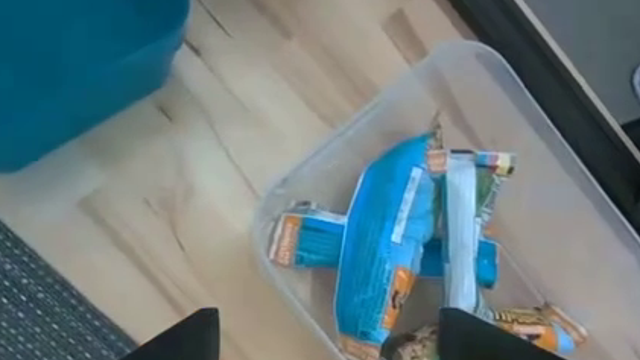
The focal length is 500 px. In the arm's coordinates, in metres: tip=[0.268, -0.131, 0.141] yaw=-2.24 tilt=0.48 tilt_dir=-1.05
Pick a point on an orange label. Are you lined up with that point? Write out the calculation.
Orange label: at (400, 287)
Going straight down, the gripper lands at: (246, 301)
Offset right in the picture ≈ 0.066 m
Offset up in the picture ≈ 0.007 m
Picture right, in the arm's axes = (cos(yaw), sin(yaw)) = (cos(-2.24), sin(-2.24)) = (-0.620, -0.784)
Picture up, in the arm's axes = (-sin(yaw), cos(yaw)) = (0.784, -0.620)
Move = offset right * picture right + offset up * picture up = 0.066 * (-0.620, -0.784) + 0.007 * (0.784, -0.620) = (-0.035, -0.056) m
Target = tip + move = (0.268, -0.131) + (-0.035, -0.056) = (0.233, -0.187) m
Distance to move = sqrt((-0.035)^2 + (-0.056)^2) = 0.066 m
Lined up (within 0.02 m)? 0.066 >= 0.02, so no
